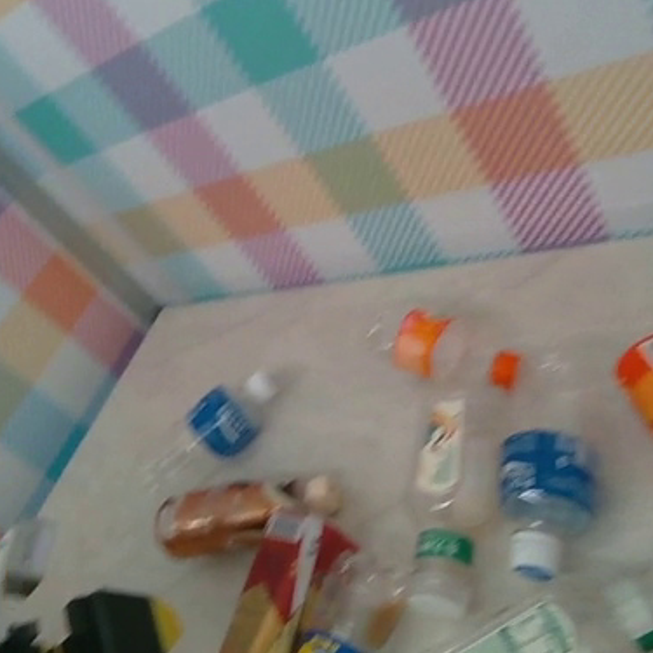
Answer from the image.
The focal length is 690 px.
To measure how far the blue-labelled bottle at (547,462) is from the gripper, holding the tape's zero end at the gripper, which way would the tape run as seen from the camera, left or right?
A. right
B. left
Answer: A. right
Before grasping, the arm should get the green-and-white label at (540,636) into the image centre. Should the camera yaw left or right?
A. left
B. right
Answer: B. right
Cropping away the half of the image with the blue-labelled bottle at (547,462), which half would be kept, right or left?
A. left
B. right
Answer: A. left
